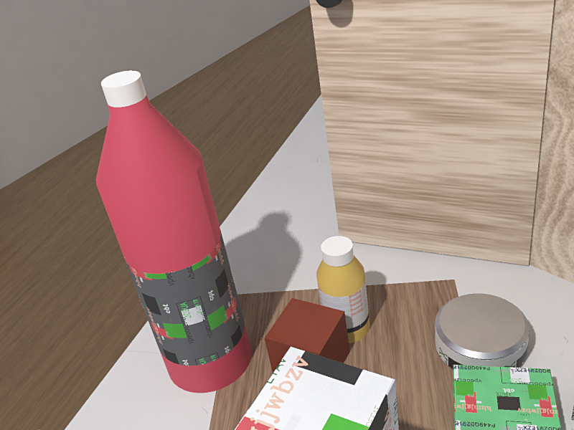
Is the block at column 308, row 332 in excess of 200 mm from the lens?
Yes
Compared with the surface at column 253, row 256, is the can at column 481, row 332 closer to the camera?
Yes
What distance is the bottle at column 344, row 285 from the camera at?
~600 mm
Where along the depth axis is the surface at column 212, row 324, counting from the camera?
~574 mm
